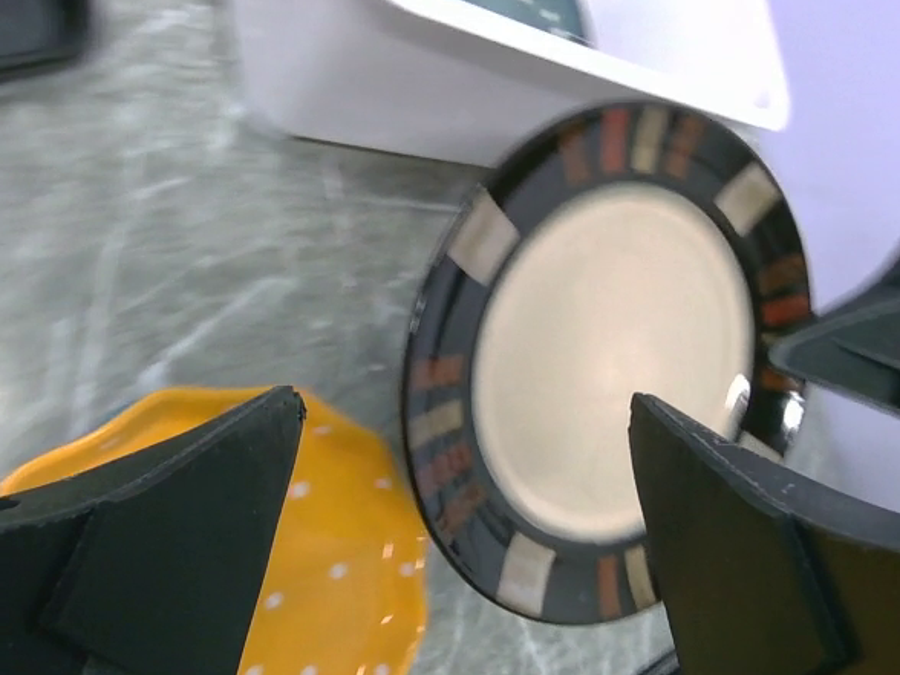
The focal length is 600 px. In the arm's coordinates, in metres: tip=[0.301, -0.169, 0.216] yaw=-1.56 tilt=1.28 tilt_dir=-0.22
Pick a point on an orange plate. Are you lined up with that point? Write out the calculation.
Orange plate: pixel (340, 547)
Spot straight below the gripper: (227, 465)
Error right in the picture ~ 0.047 m
Error up in the picture ~ -0.038 m
Picture right, in the arm's axes = (cos(yaw), sin(yaw)) = (cos(-1.56), sin(-1.56)) = (0.011, -1.000)
Picture up, in the arm's axes = (-sin(yaw), cos(yaw)) = (1.000, 0.011)
Move = error right * picture right + error up * picture up = 0.047 * (0.011, -1.000) + (-0.038) * (1.000, 0.011) = (-0.037, -0.047) m
New position = tip + move = (0.301, -0.169) + (-0.037, -0.047) = (0.264, -0.216) m
Distance to move = sqrt((-0.037)**2 + (-0.047)**2) = 0.060 m
Lined up (within 0.02 m)? 0.060 >= 0.02, so no
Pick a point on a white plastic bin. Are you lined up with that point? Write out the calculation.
White plastic bin: pixel (459, 84)
Spot straight below the gripper: (227, 465)
Error right in the picture ~ 0.049 m
Error up in the picture ~ 0.178 m
Picture right, in the arm's axes = (cos(yaw), sin(yaw)) = (cos(-1.56), sin(-1.56)) = (0.011, -1.000)
Picture up, in the arm's axes = (-sin(yaw), cos(yaw)) = (1.000, 0.011)
Move = error right * picture right + error up * picture up = 0.049 * (0.011, -1.000) + 0.178 * (1.000, 0.011) = (0.179, -0.047) m
New position = tip + move = (0.301, -0.169) + (0.179, -0.047) = (0.480, -0.216) m
Distance to move = sqrt(0.179**2 + (-0.047)**2) = 0.185 m
Lined up (within 0.02 m)? 0.185 >= 0.02, so no
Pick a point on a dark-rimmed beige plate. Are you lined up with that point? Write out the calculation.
Dark-rimmed beige plate: pixel (613, 345)
Spot straight below the gripper: (227, 465)
Error right in the picture ~ 0.117 m
Error up in the picture ~ 0.051 m
Picture right, in the arm's axes = (cos(yaw), sin(yaw)) = (cos(-1.56), sin(-1.56)) = (0.011, -1.000)
Picture up, in the arm's axes = (-sin(yaw), cos(yaw)) = (1.000, 0.011)
Move = error right * picture right + error up * picture up = 0.117 * (0.011, -1.000) + 0.051 * (1.000, 0.011) = (0.052, -0.116) m
New position = tip + move = (0.301, -0.169) + (0.052, -0.116) = (0.353, -0.285) m
Distance to move = sqrt(0.052**2 + (-0.116)**2) = 0.127 m
Lined up (within 0.02 m)? 0.127 >= 0.02, so no
